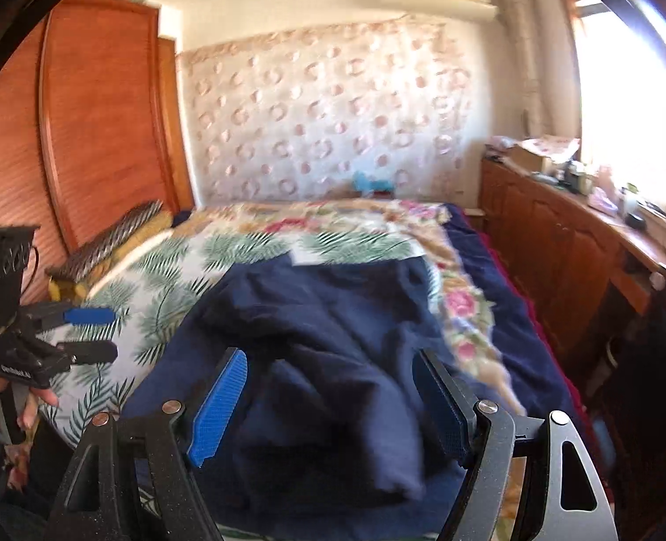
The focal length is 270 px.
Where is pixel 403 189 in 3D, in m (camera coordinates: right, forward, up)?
(0.544, 2.024, 0.628)

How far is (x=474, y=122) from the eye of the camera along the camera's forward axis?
1.675 metres

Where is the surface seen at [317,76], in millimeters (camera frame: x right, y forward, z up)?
(-112, 1656, 1440)

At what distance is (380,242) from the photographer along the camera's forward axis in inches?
17.48

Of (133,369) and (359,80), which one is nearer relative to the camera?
(133,369)

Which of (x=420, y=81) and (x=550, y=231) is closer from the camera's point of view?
(x=550, y=231)

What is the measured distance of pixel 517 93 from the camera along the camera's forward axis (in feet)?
4.793

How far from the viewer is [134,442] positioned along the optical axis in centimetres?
5.1

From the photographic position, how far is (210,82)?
168.5 centimetres

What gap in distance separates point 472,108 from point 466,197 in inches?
28.74

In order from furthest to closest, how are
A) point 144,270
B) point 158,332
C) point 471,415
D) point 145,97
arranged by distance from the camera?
point 145,97, point 144,270, point 158,332, point 471,415

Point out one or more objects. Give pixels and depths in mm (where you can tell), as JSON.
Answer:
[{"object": "wooden wardrobe", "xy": [89, 113]}, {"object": "dark blue blanket", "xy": [521, 333], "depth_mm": 570}, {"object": "bunched garment", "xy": [323, 333]}, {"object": "floral quilt", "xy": [460, 307], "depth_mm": 689}]

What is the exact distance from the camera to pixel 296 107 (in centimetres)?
179.8

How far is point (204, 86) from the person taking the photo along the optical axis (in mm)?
1701

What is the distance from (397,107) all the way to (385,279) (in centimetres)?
191.1

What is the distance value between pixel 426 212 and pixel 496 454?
138.1 cm

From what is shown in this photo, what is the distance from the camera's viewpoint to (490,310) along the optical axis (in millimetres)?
668

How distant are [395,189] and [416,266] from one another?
6.098 feet
